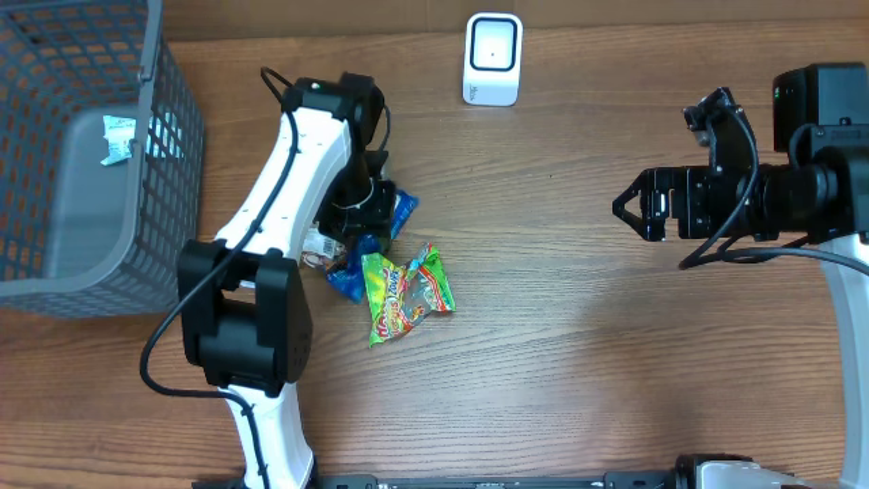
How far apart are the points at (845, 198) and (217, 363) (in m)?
0.48
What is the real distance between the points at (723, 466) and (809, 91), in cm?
38.7
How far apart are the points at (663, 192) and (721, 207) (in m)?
0.05
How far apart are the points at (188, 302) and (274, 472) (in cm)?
23.7
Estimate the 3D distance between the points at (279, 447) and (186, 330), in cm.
17.0
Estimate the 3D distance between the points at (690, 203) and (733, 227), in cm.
4.3
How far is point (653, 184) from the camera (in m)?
0.56
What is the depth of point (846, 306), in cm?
41.8
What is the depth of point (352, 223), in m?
0.76
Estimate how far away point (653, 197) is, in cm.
56.4
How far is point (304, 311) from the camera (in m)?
0.53
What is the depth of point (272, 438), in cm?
59.4
